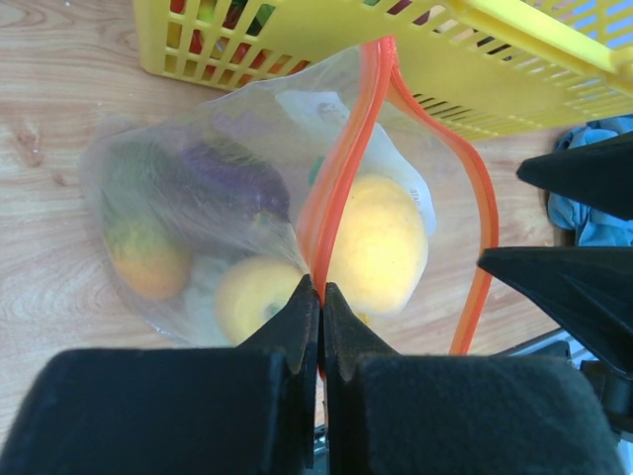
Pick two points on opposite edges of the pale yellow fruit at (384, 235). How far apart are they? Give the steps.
Real size ≈ 7.1 cm
Edge pixels: (365, 313), (397, 185)
Size in pixels = √((397 − 365)² + (313 − 185)²) = 132 px
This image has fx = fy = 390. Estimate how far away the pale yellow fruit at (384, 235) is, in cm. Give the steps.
Distance from the camera = focal length × real size / size in pixels = 390 × 7.1 / 132 = 21.0 cm
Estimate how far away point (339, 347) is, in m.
0.083
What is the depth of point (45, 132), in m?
0.289
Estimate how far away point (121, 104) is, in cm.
31.4
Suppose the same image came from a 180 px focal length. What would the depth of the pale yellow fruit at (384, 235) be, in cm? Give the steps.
Distance from the camera = focal length × real size / size in pixels = 180 × 7.1 / 132 = 9.7 cm
